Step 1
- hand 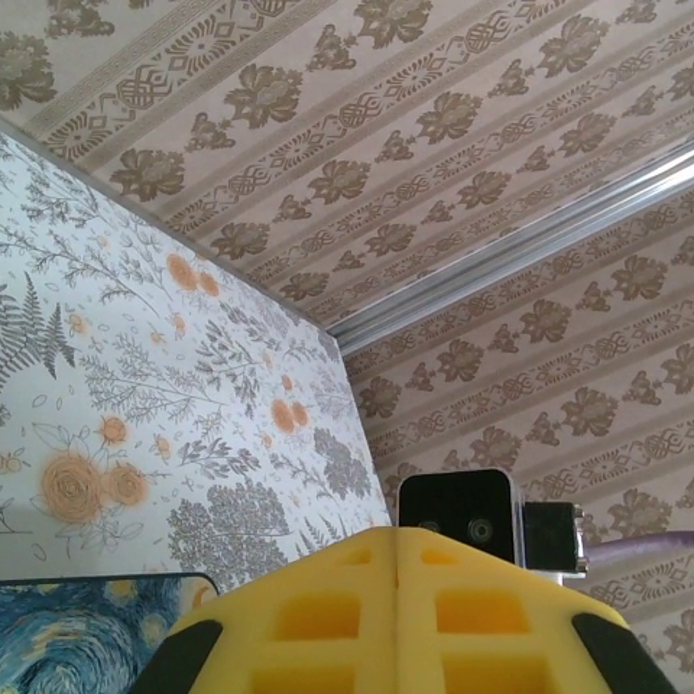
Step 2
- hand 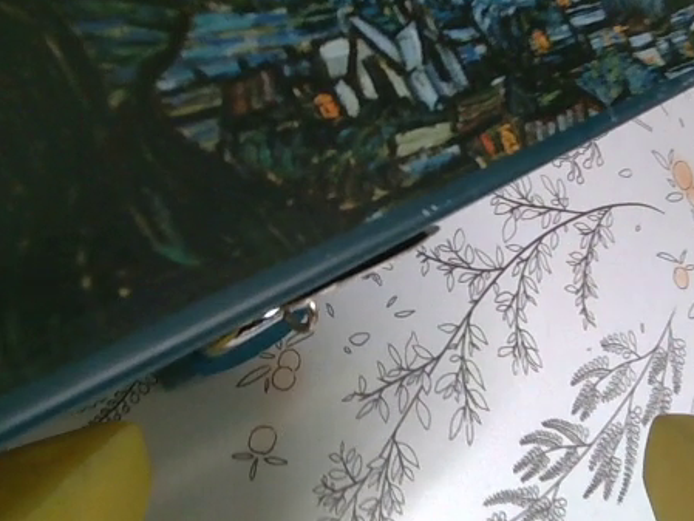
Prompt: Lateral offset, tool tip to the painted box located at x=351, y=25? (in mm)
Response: left by 5 millimeters

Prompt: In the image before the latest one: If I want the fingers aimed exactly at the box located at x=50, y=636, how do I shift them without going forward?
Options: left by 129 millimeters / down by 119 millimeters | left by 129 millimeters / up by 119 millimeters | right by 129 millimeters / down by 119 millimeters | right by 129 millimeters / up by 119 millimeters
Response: left by 129 millimeters / down by 119 millimeters

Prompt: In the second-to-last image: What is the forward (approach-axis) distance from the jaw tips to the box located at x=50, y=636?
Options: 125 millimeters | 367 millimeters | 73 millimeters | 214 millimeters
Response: 73 millimeters

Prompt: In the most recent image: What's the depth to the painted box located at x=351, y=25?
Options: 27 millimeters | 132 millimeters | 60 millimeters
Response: 60 millimeters

